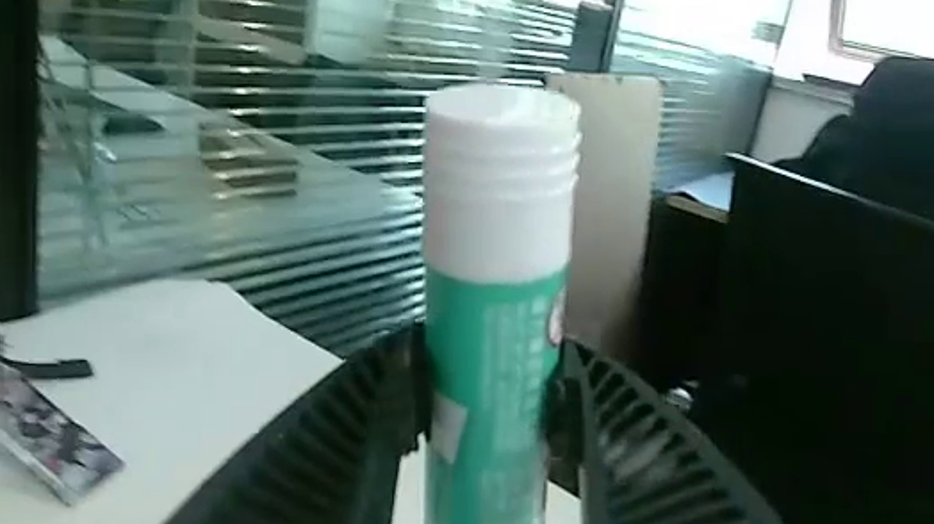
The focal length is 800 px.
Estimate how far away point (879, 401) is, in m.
0.784
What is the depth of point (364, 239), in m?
1.073
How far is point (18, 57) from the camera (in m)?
0.648
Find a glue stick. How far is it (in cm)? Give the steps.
Location: (494, 341)
Endpoints: (428, 350), (558, 354)
Span in pixels = √((558 − 428)² + (354 − 350)²) = 130 px
Real span ≈ 2.0 cm
Distance from the camera = focal length × real span ÷ span in pixels = 800 × 2.0 ÷ 130 = 12.3 cm
